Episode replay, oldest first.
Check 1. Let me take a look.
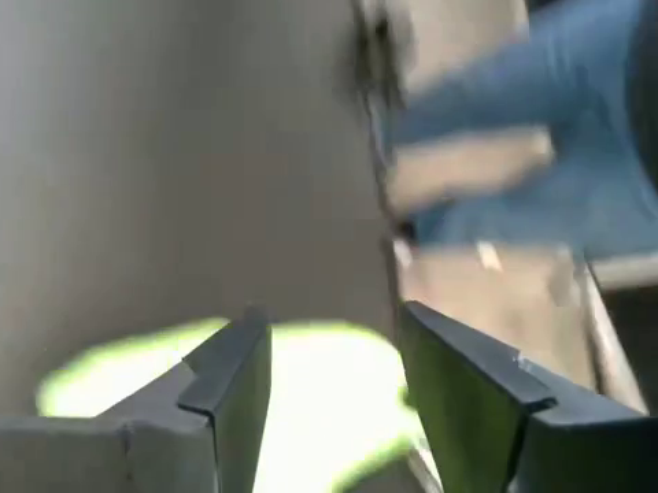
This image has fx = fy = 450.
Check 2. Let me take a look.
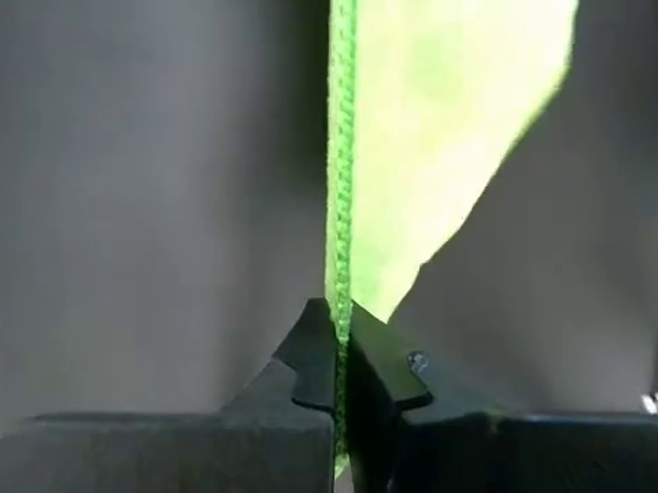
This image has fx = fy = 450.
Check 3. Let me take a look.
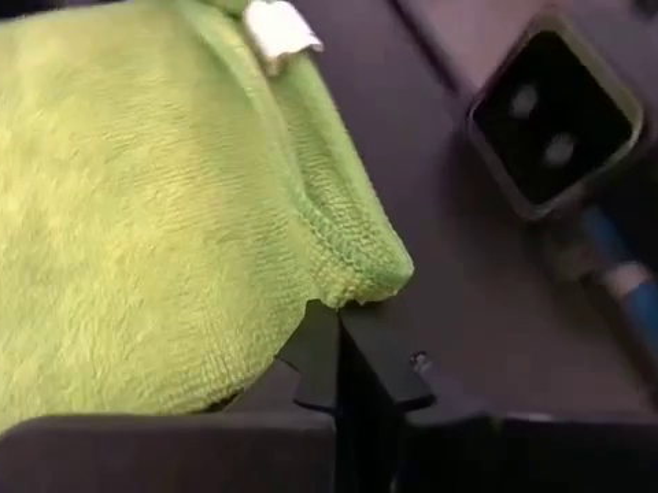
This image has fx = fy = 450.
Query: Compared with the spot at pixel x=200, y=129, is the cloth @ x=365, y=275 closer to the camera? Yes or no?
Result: yes
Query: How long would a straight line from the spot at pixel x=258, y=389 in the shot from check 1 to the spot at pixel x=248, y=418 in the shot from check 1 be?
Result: 0.9cm
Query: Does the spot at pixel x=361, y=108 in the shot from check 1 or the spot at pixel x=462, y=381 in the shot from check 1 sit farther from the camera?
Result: the spot at pixel x=361, y=108 in the shot from check 1
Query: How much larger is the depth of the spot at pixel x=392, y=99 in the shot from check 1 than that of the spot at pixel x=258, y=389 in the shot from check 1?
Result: 28.4cm
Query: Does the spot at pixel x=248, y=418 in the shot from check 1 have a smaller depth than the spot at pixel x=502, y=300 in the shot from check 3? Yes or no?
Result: yes
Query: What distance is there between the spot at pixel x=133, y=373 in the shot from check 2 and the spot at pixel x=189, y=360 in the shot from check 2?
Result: 4.2cm
